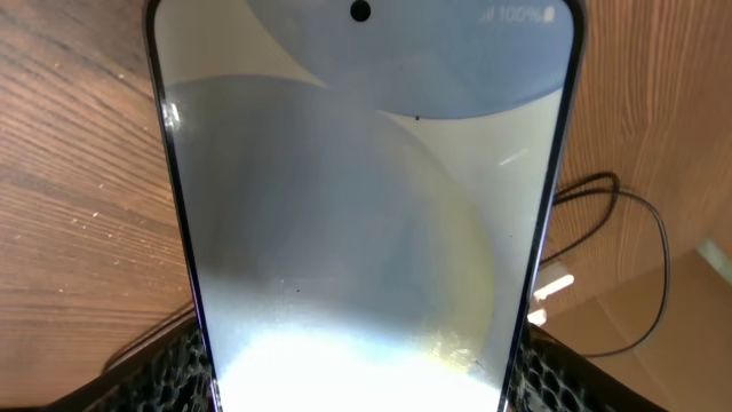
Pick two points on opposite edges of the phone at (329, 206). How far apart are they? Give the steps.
Real size ≈ 7.3 cm
Endpoints: (176, 206), (549, 206)
Size in pixels = 549 - 176 = 373 px
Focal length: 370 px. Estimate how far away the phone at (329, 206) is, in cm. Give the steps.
Depth = focal length × real size / size in pixels = 370 × 7.3 / 373 = 7.2 cm
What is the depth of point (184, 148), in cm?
7.0
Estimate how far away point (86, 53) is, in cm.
13.4
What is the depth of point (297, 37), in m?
0.062
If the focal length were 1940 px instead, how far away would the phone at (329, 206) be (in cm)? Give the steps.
Depth = focal length × real size / size in pixels = 1940 × 7.3 / 373 = 38.0 cm
